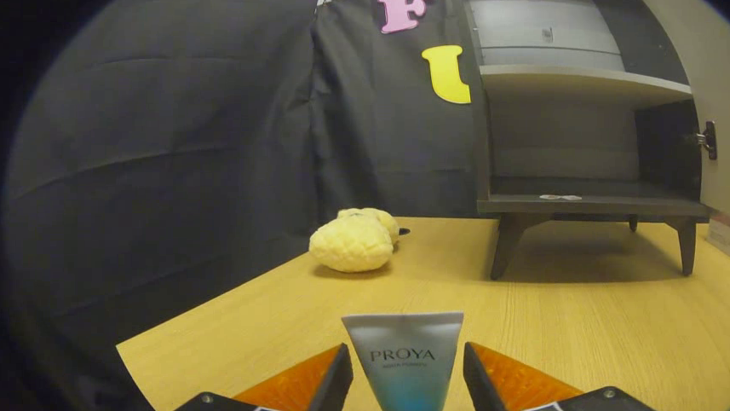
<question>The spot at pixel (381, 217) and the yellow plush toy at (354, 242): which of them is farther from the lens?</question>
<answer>The spot at pixel (381, 217)</answer>
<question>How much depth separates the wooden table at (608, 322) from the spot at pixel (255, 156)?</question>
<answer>0.676 meters</answer>
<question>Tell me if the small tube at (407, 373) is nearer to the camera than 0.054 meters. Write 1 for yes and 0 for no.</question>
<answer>0</answer>
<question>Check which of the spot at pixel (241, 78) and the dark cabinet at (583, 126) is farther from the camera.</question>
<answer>The spot at pixel (241, 78)</answer>
